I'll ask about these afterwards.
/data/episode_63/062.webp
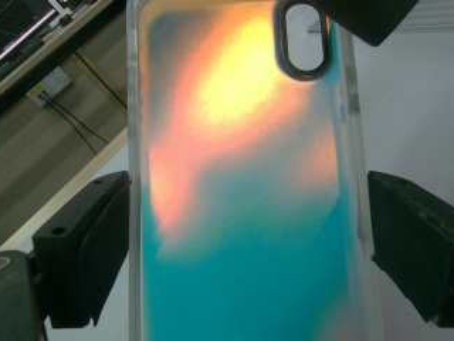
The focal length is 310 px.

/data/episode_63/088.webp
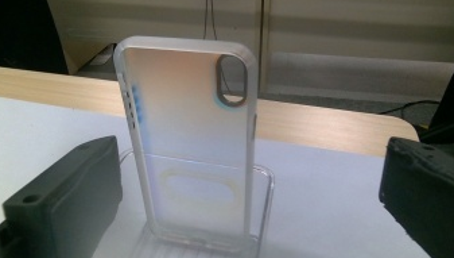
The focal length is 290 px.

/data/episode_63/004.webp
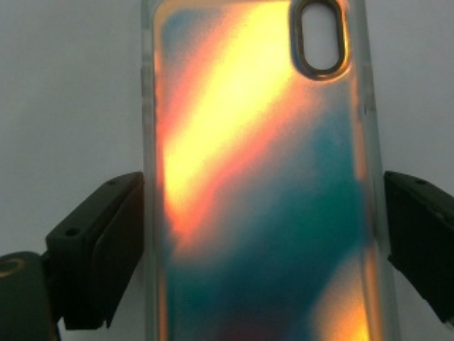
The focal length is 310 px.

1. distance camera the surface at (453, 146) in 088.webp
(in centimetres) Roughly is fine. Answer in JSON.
{"answer_cm": 124}
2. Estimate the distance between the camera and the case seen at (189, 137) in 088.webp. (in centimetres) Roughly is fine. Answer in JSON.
{"answer_cm": 17}
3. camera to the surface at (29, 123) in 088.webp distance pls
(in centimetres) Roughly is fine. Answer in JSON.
{"answer_cm": 33}
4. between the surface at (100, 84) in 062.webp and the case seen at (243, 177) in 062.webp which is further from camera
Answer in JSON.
{"answer": "surface at (100, 84) in 062.webp"}
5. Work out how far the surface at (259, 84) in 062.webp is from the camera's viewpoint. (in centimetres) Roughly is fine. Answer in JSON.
{"answer_cm": 9}
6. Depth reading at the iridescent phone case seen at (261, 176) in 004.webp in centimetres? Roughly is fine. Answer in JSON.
{"answer_cm": 9}
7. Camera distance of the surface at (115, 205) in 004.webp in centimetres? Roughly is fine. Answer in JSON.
{"answer_cm": 7}
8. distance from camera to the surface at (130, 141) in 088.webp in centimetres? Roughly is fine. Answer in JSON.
{"answer_cm": 31}
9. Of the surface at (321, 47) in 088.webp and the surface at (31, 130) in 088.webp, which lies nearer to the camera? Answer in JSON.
{"answer": "surface at (31, 130) in 088.webp"}
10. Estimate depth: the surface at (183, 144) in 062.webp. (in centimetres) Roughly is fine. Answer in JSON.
{"answer_cm": 9}
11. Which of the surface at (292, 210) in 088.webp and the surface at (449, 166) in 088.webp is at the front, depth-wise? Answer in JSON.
{"answer": "surface at (449, 166) in 088.webp"}
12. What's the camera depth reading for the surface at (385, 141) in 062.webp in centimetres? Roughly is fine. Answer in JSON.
{"answer_cm": 20}
